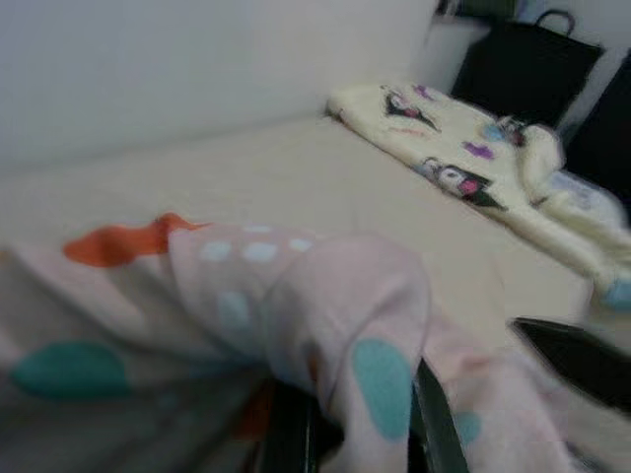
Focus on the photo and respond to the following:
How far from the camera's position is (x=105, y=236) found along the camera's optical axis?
9.7cm

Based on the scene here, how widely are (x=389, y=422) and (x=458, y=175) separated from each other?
3.555 ft

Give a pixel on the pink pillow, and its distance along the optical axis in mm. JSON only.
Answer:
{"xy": [297, 296], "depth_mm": 68}

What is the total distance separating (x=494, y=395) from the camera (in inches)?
4.01

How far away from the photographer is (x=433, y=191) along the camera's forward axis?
104.8 cm

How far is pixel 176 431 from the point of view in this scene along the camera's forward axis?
93mm

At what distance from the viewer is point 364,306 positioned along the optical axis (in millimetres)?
67

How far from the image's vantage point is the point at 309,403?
0.067m

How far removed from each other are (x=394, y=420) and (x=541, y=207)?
3.626ft

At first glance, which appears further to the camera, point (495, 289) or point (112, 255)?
point (495, 289)

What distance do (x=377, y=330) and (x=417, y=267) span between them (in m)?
0.019

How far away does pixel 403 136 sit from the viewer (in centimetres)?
118.6

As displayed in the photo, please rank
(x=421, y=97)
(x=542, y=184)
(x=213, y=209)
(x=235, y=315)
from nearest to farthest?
(x=235, y=315) → (x=213, y=209) → (x=542, y=184) → (x=421, y=97)

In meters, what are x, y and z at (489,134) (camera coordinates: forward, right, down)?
(1.386, 0.590, -0.356)

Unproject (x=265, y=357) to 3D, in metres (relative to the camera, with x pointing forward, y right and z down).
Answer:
(0.074, -0.010, 0.022)

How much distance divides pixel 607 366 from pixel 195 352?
0.541 ft

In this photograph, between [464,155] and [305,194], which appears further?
[464,155]

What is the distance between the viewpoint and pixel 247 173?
34.32 inches
